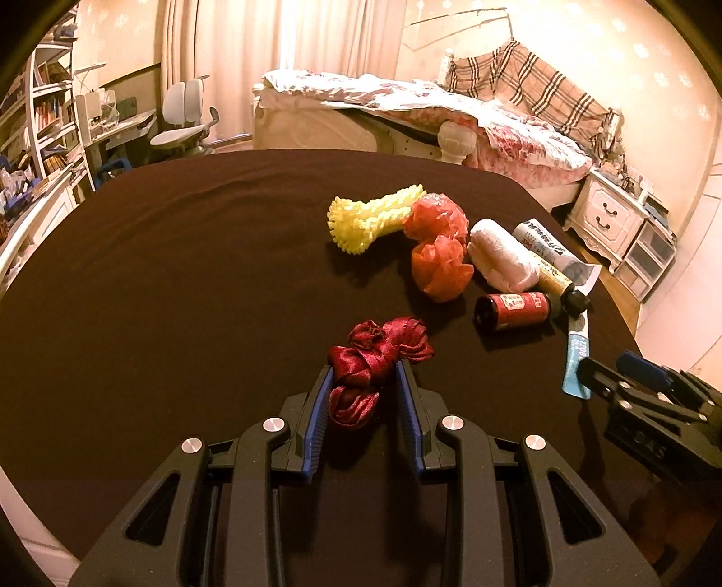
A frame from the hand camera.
| the ribbon seen at x=377, y=356 distance to camera | 4.6 inches |
| the surface at x=312, y=207 camera distance | 9.7 inches |
| larger camera distance the surface at x=397, y=260 or the surface at x=455, y=409 | the surface at x=397, y=260 |
| camera-to-surface at x=198, y=237 distance | 8.0 inches |
